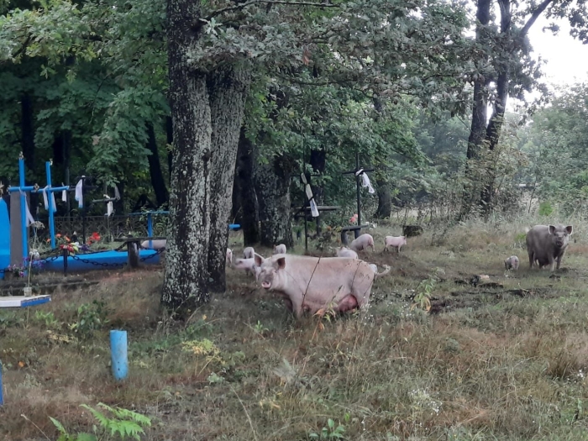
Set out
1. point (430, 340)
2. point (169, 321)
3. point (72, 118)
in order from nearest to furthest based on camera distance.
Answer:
point (430, 340) < point (169, 321) < point (72, 118)

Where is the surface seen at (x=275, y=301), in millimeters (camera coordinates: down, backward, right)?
(1181, -9812, -274)

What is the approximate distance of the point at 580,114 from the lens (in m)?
38.5

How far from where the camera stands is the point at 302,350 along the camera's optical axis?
23.8ft

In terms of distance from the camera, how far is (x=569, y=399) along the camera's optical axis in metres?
6.00

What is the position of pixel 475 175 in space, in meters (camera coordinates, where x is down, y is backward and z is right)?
(-1.43, -21.38, 5.72)

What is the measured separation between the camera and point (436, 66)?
31.7 feet

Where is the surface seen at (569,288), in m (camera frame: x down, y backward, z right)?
(1.14, -11.34, 4.62)

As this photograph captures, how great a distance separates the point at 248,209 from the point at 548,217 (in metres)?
10.5

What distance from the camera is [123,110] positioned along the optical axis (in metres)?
13.3

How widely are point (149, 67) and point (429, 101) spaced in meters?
4.72

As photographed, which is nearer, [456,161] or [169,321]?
[169,321]

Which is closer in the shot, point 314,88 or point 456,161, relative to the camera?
point 314,88

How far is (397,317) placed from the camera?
8.42 m

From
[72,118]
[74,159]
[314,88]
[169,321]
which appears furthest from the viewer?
[74,159]

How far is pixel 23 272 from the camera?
11.8m

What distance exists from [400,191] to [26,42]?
27.6m

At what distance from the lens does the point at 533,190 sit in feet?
77.7

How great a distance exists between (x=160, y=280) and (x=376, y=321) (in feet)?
13.0

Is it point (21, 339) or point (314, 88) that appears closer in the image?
point (21, 339)

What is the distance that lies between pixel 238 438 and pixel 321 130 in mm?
11982

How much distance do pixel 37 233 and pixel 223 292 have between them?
1263 centimetres

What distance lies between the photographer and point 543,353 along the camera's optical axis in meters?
6.99
